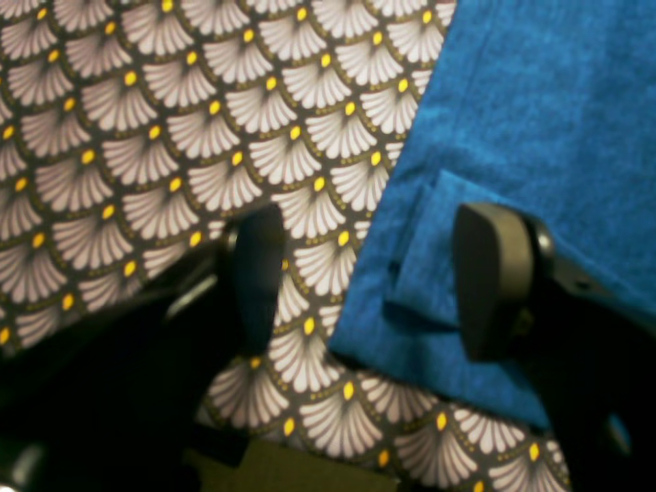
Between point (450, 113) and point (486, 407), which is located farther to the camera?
point (450, 113)

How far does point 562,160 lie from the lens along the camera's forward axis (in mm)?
160

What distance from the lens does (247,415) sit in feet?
0.493

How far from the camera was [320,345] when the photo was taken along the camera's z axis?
15.5 centimetres

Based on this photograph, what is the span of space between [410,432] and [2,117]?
0.739 ft

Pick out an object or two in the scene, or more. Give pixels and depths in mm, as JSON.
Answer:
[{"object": "T-shirt", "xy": [613, 103], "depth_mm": 164}, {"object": "patterned cloth", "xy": [133, 136], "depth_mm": 179}]

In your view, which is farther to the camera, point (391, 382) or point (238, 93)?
point (238, 93)

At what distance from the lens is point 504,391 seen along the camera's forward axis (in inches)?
5.55

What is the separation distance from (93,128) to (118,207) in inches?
1.57

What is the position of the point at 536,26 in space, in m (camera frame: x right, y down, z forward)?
(0.105, -0.111, 0.176)

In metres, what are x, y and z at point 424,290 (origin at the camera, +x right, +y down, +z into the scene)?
(0.040, 0.018, 0.148)

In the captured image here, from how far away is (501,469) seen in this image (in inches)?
5.43

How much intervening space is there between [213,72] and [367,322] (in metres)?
0.137

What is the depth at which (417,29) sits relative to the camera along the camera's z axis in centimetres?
18.2

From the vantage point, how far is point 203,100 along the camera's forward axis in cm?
18.1

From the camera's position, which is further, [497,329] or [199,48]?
[199,48]

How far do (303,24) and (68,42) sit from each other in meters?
0.110

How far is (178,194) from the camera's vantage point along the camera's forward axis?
172 millimetres
